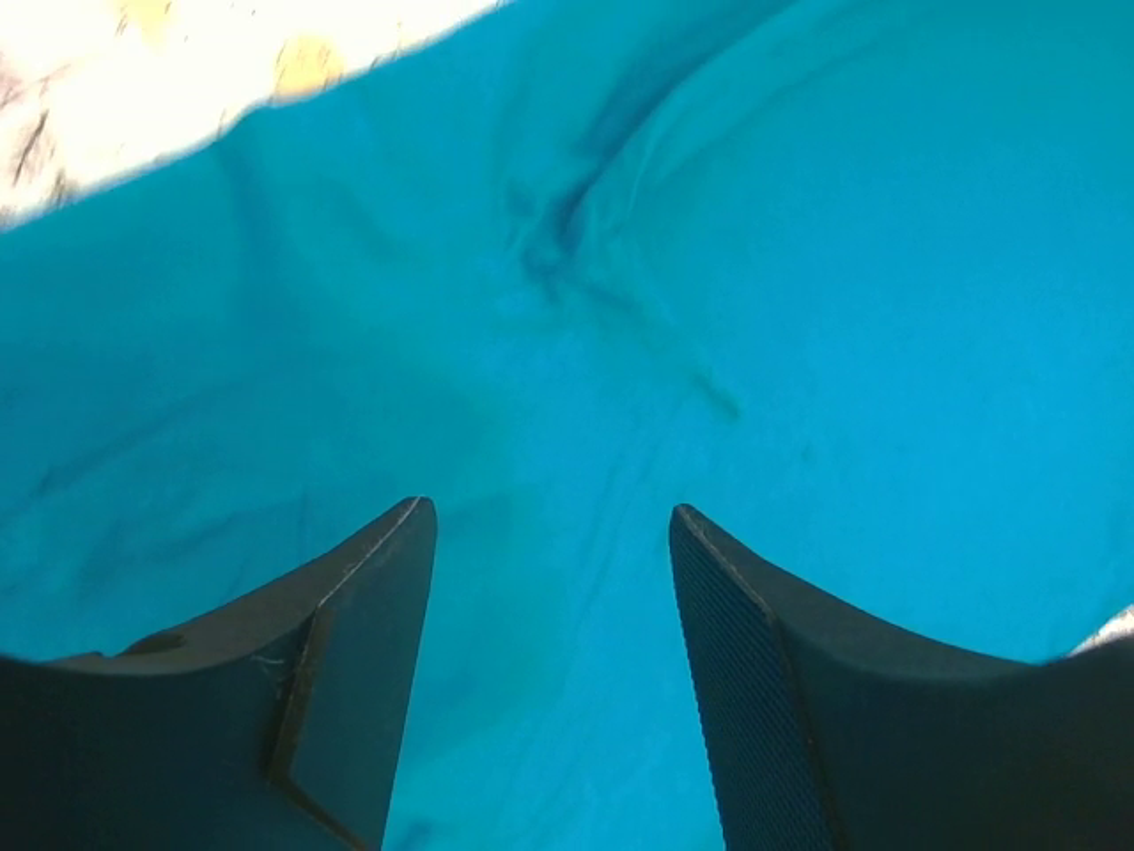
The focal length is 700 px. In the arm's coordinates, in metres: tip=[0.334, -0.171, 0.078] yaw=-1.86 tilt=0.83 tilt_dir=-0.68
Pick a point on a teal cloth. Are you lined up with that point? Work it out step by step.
Teal cloth: pixel (773, 265)
Spot straight below the gripper: (471, 469)
Error right in the picture: about 0.105 m
Error up in the picture: about 0.064 m
Picture right, in the arm's axes = (cos(yaw), sin(yaw)) = (cos(-1.86), sin(-1.86)) = (-0.285, -0.958)
Picture up, in the arm's axes = (-sin(yaw), cos(yaw)) = (0.958, -0.285)
Move = error right * picture right + error up * picture up = 0.105 * (-0.285, -0.958) + 0.064 * (0.958, -0.285) = (0.031, -0.119) m
Goal = tip + move = (0.334, -0.171) + (0.031, -0.119) = (0.365, -0.290) m
Distance to move = sqrt(0.031^2 + (-0.119)^2) = 0.123 m
Lined up (within 0.02 m)? 0.123 >= 0.02, so no
